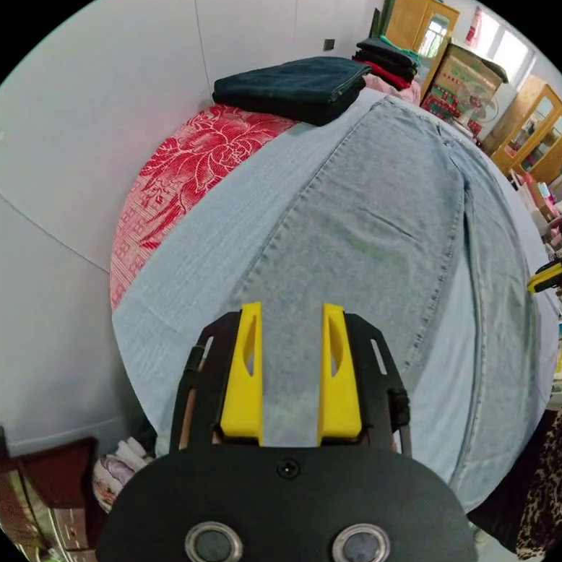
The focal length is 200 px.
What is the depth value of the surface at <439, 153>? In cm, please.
39.9 centimetres

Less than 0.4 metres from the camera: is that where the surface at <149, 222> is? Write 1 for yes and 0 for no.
1

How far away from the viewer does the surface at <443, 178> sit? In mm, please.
356 millimetres

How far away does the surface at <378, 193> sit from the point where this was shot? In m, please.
0.331 metres

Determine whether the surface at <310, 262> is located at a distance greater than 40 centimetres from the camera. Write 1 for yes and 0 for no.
0

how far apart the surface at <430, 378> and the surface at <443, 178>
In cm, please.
44.0 centimetres

